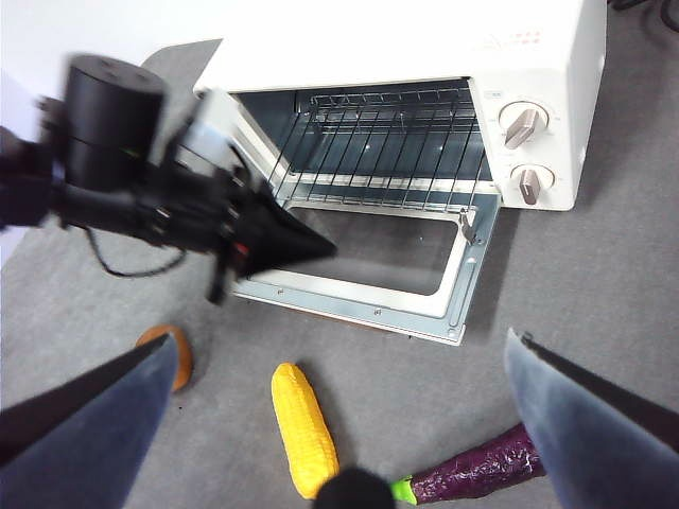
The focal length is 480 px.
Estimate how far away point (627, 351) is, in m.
0.405
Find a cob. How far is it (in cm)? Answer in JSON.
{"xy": [308, 440], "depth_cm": 43.5}
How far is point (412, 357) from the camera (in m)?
0.478
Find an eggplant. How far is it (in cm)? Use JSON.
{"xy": [503, 461], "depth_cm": 37.8}
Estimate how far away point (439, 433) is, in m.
0.433
